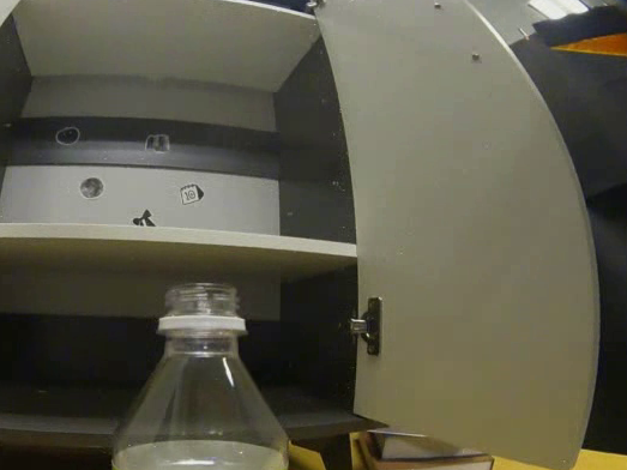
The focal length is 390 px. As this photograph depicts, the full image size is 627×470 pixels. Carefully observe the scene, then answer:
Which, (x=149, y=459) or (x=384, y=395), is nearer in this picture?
(x=149, y=459)

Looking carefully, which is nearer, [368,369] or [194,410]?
[194,410]

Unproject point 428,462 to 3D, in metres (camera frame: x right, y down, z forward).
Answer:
(0.163, 0.296, 0.388)

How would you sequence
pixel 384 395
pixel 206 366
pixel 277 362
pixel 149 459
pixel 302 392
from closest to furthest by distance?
pixel 149 459 → pixel 206 366 → pixel 384 395 → pixel 302 392 → pixel 277 362

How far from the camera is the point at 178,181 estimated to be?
59.6 cm

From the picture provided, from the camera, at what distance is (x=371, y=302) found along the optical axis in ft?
1.209

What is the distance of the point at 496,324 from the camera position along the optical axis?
241mm

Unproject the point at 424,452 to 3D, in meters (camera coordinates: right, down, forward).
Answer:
(0.157, 0.285, 0.396)

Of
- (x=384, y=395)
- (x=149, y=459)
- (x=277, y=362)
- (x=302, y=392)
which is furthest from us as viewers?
(x=277, y=362)

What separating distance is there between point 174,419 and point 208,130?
2.073 ft

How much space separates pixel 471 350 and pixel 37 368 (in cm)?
54.9

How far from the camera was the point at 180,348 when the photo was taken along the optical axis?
4.22 inches

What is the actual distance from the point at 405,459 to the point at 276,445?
0.397 metres

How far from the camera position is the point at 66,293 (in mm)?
462

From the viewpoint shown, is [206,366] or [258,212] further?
[258,212]

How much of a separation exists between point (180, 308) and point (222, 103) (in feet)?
2.140

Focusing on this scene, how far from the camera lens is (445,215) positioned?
30.4 centimetres

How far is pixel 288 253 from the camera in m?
0.376

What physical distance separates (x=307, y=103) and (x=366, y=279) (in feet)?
1.131

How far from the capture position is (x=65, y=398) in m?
0.331

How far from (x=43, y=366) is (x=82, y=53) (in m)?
0.592

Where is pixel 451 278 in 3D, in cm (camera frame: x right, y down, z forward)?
(10.9, 3.2, 29.0)

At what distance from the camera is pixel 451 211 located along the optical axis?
29.9cm
